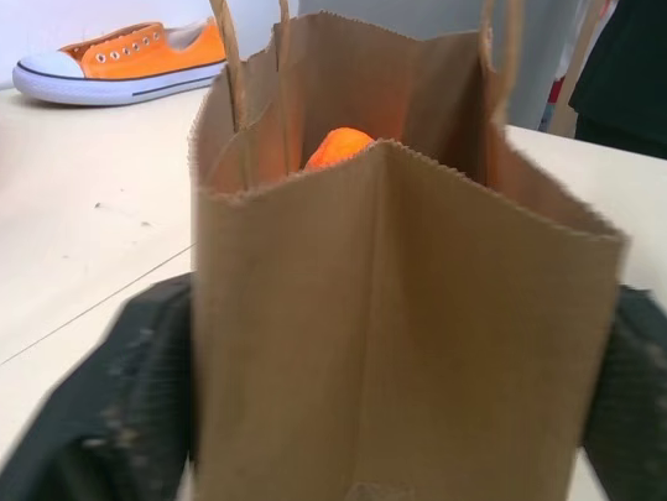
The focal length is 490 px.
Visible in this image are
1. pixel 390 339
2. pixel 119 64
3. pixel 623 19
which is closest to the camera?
pixel 390 339

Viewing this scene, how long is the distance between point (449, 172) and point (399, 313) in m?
0.029

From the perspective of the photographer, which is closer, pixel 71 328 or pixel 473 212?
pixel 473 212

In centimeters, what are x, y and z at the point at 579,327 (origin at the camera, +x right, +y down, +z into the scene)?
(3.2, 1.0, 6.4)

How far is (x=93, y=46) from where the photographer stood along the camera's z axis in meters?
0.524

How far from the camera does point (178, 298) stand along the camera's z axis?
7.2 cm

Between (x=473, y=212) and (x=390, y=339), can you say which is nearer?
(x=473, y=212)

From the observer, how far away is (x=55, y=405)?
0.198 ft

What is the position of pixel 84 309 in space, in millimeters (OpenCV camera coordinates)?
(-131, 31, 258)

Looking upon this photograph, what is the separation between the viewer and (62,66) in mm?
489

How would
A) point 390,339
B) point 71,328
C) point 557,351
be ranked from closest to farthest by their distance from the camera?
point 557,351
point 390,339
point 71,328

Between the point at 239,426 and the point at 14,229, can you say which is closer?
the point at 239,426

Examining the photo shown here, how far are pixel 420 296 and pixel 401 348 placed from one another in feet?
0.039

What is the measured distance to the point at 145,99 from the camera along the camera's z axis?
0.543 m

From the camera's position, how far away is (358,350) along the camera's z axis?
9.3cm

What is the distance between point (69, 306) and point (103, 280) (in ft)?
0.084

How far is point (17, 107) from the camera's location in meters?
0.496

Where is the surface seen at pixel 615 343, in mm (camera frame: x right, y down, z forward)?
(39, 13, 66)

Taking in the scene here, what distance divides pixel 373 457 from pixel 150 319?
2.28 inches

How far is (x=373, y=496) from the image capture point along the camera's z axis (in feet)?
0.336

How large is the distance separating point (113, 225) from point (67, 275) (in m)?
0.057

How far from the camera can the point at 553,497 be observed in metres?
0.074
